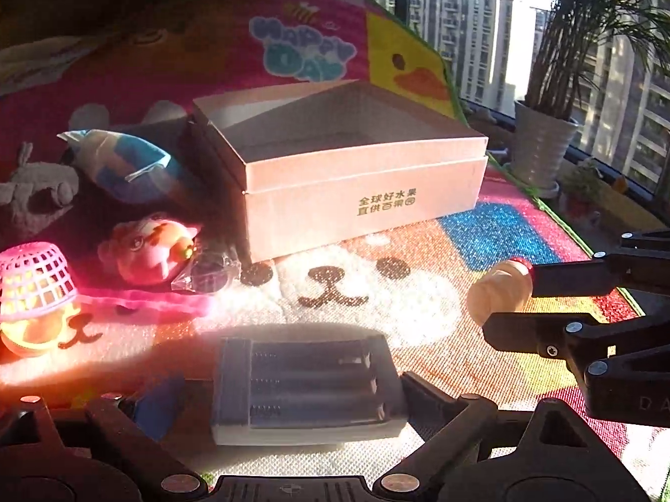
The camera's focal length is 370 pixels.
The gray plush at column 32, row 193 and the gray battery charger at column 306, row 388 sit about 0.221 m from each other.
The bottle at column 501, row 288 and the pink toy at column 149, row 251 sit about 0.178 m from each other.
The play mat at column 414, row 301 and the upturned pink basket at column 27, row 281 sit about 0.223 m from each other.
